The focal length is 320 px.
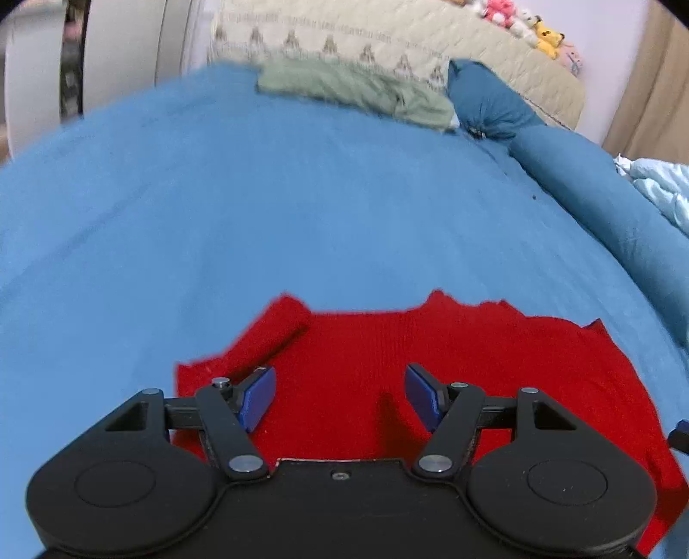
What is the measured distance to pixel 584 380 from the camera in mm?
223

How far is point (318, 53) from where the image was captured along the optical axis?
38.69 inches

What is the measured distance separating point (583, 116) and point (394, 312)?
1.754 m

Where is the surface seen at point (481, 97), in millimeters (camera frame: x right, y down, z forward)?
(550, -792, 988)

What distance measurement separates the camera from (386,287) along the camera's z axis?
262 mm

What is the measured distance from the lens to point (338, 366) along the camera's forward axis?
184 millimetres

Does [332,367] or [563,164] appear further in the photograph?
[563,164]

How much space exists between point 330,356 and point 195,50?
4.997 feet

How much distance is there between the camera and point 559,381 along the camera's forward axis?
0.215 metres

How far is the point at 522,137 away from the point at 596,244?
509 millimetres

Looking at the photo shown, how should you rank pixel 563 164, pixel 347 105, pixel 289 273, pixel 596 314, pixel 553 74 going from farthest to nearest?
pixel 553 74 > pixel 347 105 > pixel 563 164 > pixel 596 314 > pixel 289 273

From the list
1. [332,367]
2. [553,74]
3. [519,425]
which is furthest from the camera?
[553,74]

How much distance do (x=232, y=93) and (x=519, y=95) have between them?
1.239 meters

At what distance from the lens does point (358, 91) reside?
80.2 centimetres

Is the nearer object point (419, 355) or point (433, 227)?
point (419, 355)

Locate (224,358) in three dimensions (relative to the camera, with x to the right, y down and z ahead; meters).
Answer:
(-0.064, 0.033, 0.165)

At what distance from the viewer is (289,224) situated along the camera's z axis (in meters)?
0.295

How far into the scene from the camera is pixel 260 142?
44.0 centimetres

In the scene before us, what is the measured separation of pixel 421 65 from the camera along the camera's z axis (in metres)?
1.021

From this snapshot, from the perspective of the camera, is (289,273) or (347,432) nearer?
(347,432)

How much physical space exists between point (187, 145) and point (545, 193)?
0.862 m

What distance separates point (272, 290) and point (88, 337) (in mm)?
136

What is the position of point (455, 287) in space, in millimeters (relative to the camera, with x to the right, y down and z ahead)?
(108, -11, 289)
